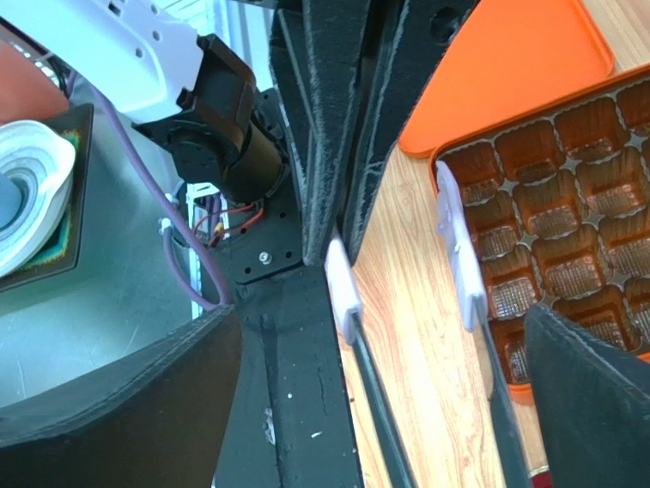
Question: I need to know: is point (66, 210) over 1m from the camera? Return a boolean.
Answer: False

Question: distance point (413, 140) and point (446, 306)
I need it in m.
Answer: 0.152m.

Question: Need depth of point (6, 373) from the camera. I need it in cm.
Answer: 57.7cm.

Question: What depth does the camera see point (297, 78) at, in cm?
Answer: 18.0cm.

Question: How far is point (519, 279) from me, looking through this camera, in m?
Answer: 0.368m.

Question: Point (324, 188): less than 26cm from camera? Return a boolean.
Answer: True

